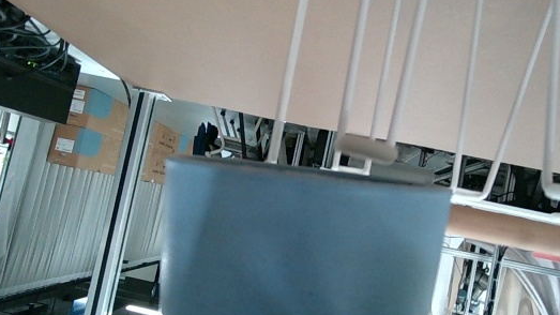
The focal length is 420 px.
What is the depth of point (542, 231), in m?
0.18
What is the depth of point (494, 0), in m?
0.31
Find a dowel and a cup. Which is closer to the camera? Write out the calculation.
Dowel: at (556, 240), depth: about 17.5 cm
Cup: at (299, 280), depth: about 9.1 cm
Compare the depths: 9.1 < 17.5
Closer: cup
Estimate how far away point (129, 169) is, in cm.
85.9
